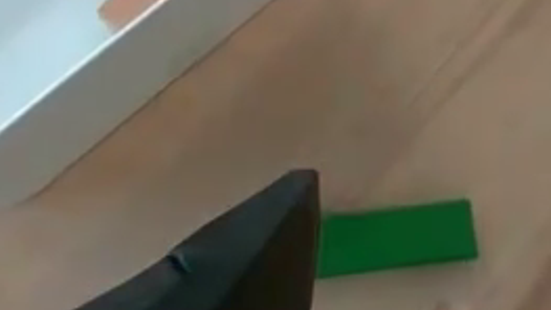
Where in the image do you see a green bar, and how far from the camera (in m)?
[394,237], 0.269 m

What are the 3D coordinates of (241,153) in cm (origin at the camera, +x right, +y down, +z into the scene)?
(-1.2, -0.1, 29.1)

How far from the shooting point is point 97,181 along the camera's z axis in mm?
296

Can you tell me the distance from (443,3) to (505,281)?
124mm

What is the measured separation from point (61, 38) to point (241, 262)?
0.25 metres

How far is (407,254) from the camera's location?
0.27 metres

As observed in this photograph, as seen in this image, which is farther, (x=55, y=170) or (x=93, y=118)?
(x=55, y=170)

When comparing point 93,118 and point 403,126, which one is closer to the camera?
point 93,118

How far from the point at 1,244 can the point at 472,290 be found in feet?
0.62

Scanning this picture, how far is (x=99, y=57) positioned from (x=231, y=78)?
0.277 feet

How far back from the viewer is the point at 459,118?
28.5cm

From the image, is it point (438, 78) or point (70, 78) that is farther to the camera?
point (438, 78)

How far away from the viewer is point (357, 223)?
271 mm

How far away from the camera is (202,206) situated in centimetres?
29.0

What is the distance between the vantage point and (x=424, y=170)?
0.28m

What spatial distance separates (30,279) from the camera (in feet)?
0.96

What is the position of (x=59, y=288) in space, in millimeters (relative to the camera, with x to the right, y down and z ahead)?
(-82, 51, 291)

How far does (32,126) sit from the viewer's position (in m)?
0.23
